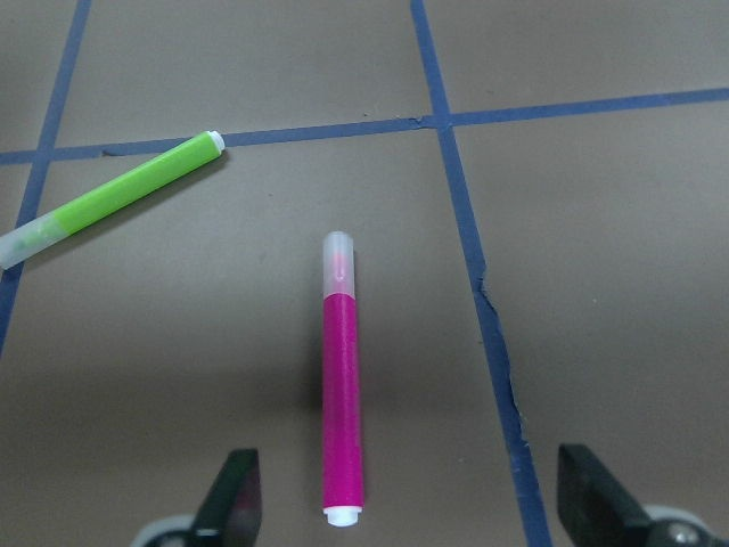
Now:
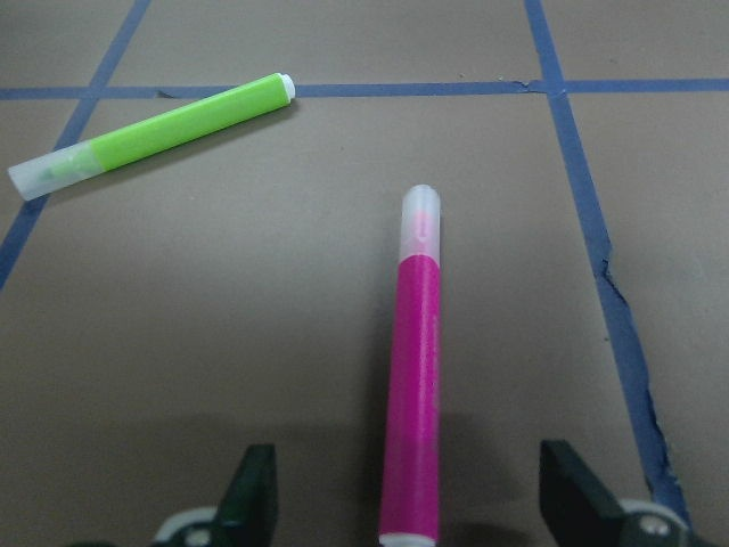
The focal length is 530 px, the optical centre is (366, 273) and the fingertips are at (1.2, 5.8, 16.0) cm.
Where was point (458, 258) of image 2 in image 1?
[369, 285]
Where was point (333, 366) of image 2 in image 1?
[280, 386]
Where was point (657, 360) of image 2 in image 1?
[517, 355]
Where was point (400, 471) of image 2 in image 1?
[334, 462]
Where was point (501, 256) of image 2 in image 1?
[402, 282]
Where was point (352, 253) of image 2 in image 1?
[286, 290]
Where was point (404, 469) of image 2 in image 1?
[337, 460]
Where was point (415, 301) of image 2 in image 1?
[337, 333]
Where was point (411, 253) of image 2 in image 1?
[332, 292]
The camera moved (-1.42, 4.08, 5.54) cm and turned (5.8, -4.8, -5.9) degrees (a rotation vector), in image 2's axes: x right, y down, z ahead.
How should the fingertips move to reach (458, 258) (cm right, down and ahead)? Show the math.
Match in image 1: (369, 285)
Lens distortion: small
With the camera's turn undone = (369, 285) rotated by (-5.8, 4.8, 5.9) degrees = (410, 342)
Disparity in y = 342 − 258 = 84 px
Pixels from centre = 342 − 273 = 69 px
Depth = (focal length × move down − pixels from centre × move ahead) / disparity = (530 × 4.08 − 69 × 5.54) / 84 = (2162.4 − 382.26) / 84 = 1780.14 / 84 = 21.2 cm
Right of the camera = (x − centre x) × depth / focal length = (458 − 366) × 21.2 / 530 = 3.7 cm
Down from the camera = (y − centre y) × depth / focal length = (258 − 273) × 21.2 / 530 = -0.6 cm
From the fingertips = (right, down, depth) − fingertips = (3.7, -0.6, 21.2) − (1.2, 5.8, 16.0) = (2.5, -6.4, 5.2) cm
Between the fingers? no
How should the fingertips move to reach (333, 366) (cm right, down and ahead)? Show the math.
Match in image 1: (280, 386)
Lens distortion: small
With the camera's turn undone = (280, 386) rotated by (-5.8, 4.8, 5.9) degrees = (309, 434)
Disparity in y = 434 − 366 = 68 px
Pixels from centre = 434 − 273 = 161 px
Depth = (focal length × move down − pixels from centre × move ahead) / disparity = (530 × 4.08 − 161 × 5.54) / 68 = (2162.4 − 891.94) / 68 = 1270.46 / 68 = 18.7 cm
Right of the camera = (x − centre x) × depth / focal length = (333 − 366) × 18.7 / 530 = -1.2 cm
Down from the camera = (y − centre y) × depth / focal length = (366 − 273) × 18.7 / 530 = 3.3 cm
From the fingertips = (right, down, depth) − fingertips = (-1.2, 3.3, 18.7) − (1.2, 5.8, 16.0) = (-2.4, -2.5, 2.7) cm
Between the fingers? no
